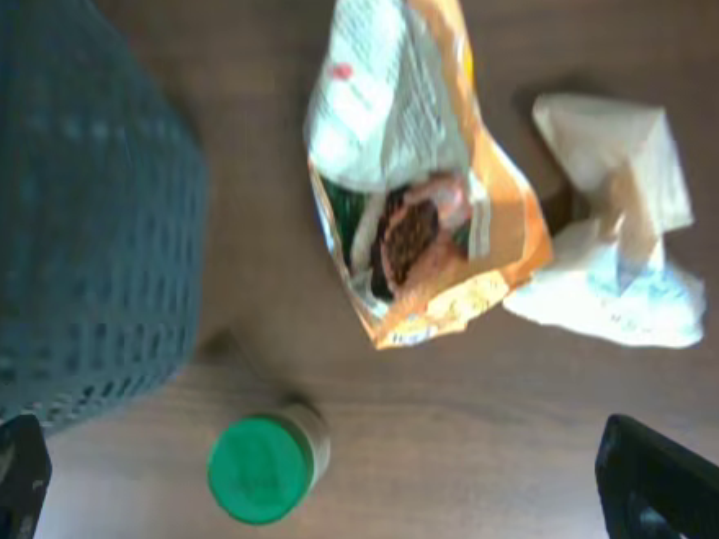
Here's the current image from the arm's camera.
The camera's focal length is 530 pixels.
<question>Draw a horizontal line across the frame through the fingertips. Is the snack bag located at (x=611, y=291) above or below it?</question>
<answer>The snack bag located at (x=611, y=291) appears above the fingertips in the frame.</answer>
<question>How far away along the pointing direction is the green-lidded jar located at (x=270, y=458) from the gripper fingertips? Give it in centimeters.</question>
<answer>17.6 cm ahead.</answer>
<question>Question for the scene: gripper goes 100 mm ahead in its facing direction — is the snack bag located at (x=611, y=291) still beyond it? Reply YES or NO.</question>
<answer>YES</answer>
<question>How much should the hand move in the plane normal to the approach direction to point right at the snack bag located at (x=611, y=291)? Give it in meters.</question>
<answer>It's 0.181 m to the right and 0.094 m down.</answer>
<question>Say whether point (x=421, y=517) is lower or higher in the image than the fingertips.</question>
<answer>Point (x=421, y=517) is lower in the image.</answer>
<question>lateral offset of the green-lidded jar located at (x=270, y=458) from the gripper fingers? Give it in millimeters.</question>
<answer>About 38 mm to the left.</answer>
